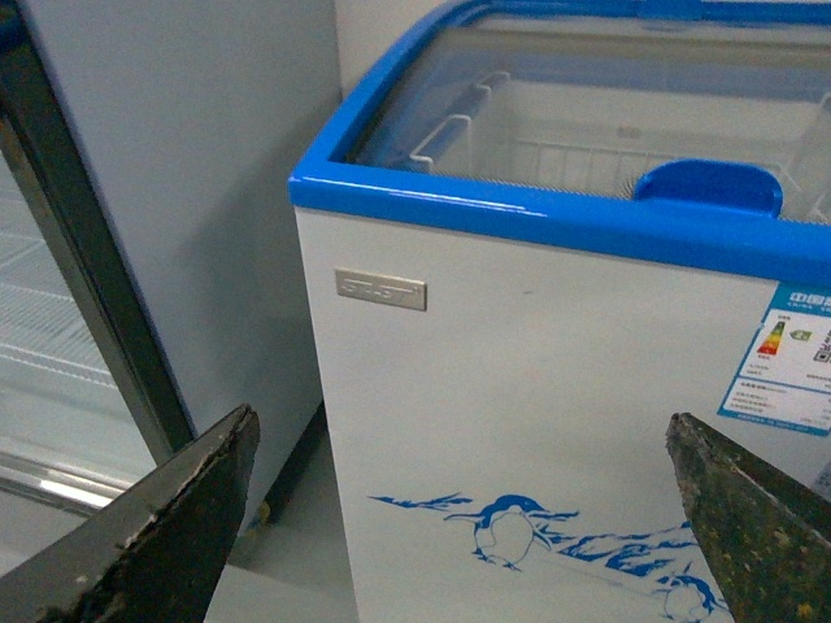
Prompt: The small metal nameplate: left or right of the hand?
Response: Left.

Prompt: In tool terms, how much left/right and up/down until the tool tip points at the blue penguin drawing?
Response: Right 3.4 inches and down 13.7 inches.

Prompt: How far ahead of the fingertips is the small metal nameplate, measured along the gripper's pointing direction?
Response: 10.3 inches.

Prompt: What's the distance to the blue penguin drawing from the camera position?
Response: 19.4 inches.

